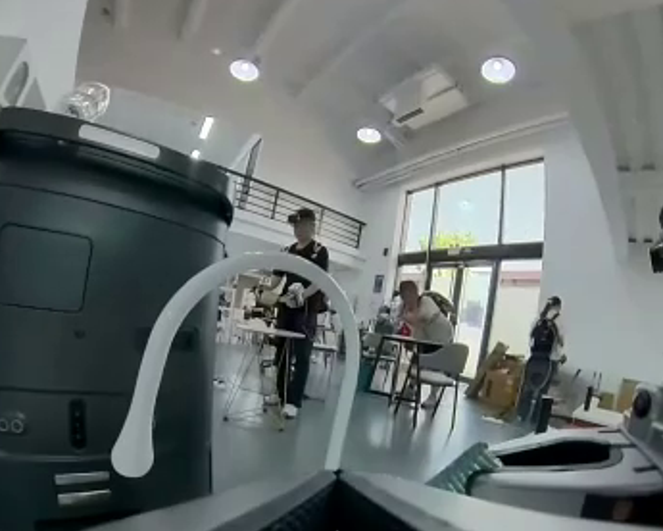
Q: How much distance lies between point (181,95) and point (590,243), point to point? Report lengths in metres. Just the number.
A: 6.78
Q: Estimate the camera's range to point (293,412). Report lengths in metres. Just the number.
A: 2.07
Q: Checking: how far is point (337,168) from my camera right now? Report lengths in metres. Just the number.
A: 6.95
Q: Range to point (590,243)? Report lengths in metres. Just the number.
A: 3.15
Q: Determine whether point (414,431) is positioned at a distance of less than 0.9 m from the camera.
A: No.
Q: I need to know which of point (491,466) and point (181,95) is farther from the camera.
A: point (181,95)
